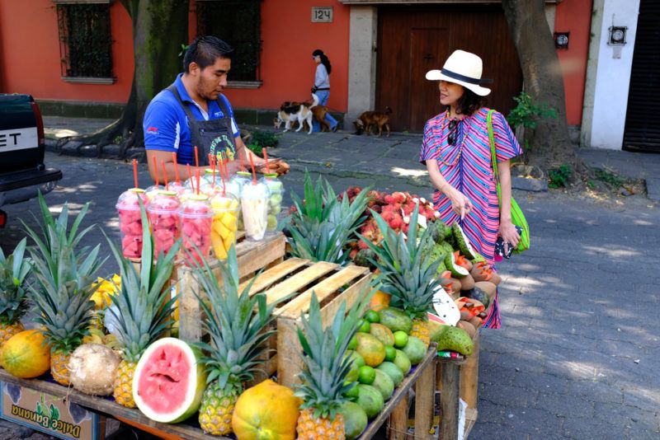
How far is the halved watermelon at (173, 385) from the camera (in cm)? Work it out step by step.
Edges: (168, 337), (168, 423)
True size ≈ 31.2 cm
Apparent size = 423 - 337 = 86 px
Focal length ≈ 670 px
Distance from the camera = focal length × true size / apparent size = 670 × 31.2 / 86 = 243.1 cm
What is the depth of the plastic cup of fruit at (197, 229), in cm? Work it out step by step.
Edges: (195, 193), (195, 264)
True size ≈ 27.2 cm
Apparent size = 264 - 193 = 71 px
Distance from the camera = focal length × true size / apparent size = 670 × 27.2 / 71 = 256.7 cm
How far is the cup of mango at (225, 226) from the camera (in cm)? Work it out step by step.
Edges: (222, 193), (222, 259)
True size ≈ 26.6 cm
Apparent size = 259 - 193 = 66 px
Distance from the camera = focal length × true size / apparent size = 670 × 26.6 / 66 = 270.0 cm
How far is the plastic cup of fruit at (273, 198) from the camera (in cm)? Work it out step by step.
Edges: (270, 173), (276, 229)
True size ≈ 25.3 cm
Apparent size = √((276 - 270)² + (229 - 173)²) = 56 px
Distance from the camera = focal length × true size / apparent size = 670 × 25.3 / 56 = 302.7 cm
